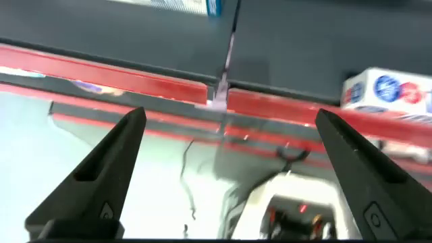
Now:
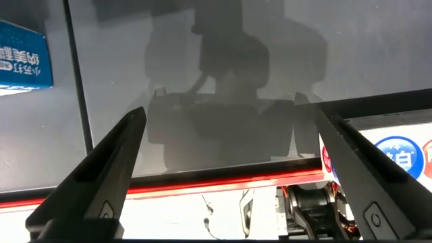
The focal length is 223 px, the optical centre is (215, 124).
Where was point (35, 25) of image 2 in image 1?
out of view
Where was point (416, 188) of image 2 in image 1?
on the gripper
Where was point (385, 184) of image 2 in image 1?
on the gripper
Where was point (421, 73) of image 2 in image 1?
out of view
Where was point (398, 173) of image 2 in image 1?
on the gripper
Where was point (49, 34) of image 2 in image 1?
out of view
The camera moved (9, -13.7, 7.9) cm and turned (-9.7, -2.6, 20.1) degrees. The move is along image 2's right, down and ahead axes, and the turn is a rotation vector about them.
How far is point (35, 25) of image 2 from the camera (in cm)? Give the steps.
Match in image 1: out of view, so can't triangulate
Depth ≈ 17.3 cm
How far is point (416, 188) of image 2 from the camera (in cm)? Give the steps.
Match in image 1: it moves with the camera, so can't triangulate
Depth ≈ 7.3 cm
